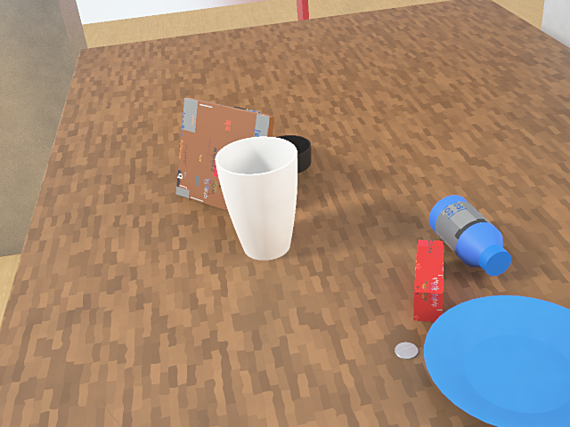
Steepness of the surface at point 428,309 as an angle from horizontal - 90 degrees
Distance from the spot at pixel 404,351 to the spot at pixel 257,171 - 0.276 m
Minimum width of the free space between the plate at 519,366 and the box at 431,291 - 0.007 m
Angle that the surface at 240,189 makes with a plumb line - 4 degrees
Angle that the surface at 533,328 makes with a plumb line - 64 degrees
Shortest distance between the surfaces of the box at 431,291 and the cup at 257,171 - 0.138 m
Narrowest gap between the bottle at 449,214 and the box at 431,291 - 0.014 m
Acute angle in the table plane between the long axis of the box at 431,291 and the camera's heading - 15 degrees
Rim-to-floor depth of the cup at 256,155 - 0.115 m
